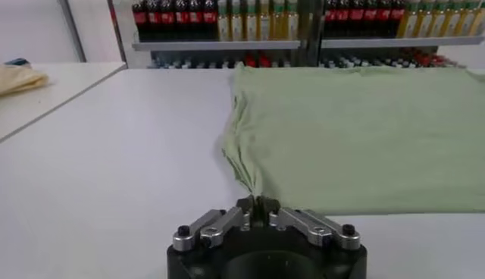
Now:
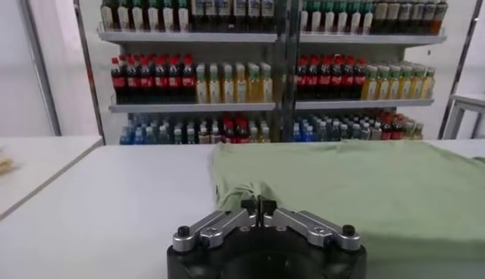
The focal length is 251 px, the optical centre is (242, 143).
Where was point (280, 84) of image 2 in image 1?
[306, 20]
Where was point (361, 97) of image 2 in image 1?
[398, 34]
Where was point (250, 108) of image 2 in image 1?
[273, 46]
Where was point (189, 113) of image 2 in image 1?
[211, 52]
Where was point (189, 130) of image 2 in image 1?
hidden
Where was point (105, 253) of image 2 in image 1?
[129, 142]
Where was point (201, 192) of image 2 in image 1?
[216, 104]
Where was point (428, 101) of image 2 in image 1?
[477, 39]
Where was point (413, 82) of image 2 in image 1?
[463, 15]
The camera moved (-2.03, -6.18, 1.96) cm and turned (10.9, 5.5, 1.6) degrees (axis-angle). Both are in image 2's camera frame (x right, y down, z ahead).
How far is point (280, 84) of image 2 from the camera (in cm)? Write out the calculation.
Match in image 1: (306, 20)
Lens distortion: small
Without the rotation = (306, 20) rotated by (-10.9, -5.5, -1.6) degrees = (275, 75)
Parallax in y = 75 - 84 = -9 px, too small to triangulate
Estimated depth ≈ 133.3 cm
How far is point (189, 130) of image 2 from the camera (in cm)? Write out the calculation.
Match in image 1: hidden, so can't triangulate
Estimated depth ≈ 143.5 cm
